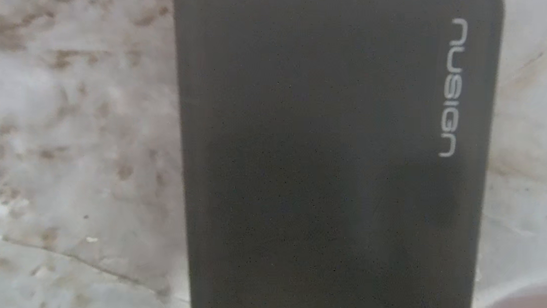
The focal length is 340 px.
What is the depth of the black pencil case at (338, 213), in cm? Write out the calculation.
Physical span: about 6.7 cm
Opposite edges: (185, 213), (480, 213)
Span in the image = 480 - 185 = 295 px
Distance = focal length * physical span / span in the image = 340 * 6.7 / 295 = 7.7 cm
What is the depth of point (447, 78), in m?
0.071
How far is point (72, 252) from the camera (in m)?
0.101
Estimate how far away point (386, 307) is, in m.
0.081
